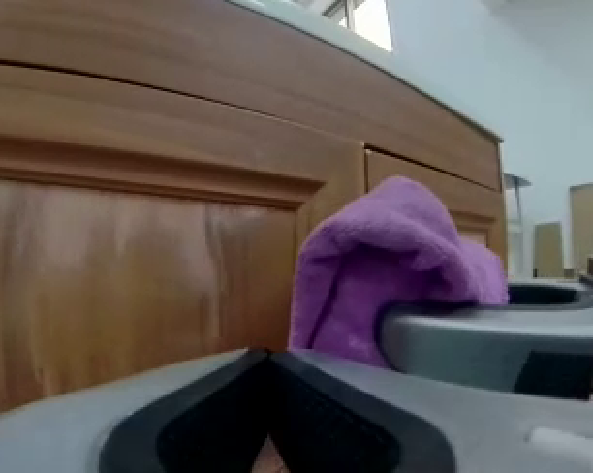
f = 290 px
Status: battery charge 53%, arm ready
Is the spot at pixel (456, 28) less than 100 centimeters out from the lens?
no
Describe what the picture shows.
A purple cloth is held up by a grey and black gripper in front of a brown wooden cabinet with a pale countertop, with a light-coloured wall behind.
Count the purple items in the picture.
One
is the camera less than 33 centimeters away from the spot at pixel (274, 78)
yes
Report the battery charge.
53%
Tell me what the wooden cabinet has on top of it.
A pale countertop
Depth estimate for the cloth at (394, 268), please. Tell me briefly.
The distance between the lens and the cloth at (394, 268) is 10.7 centimeters.
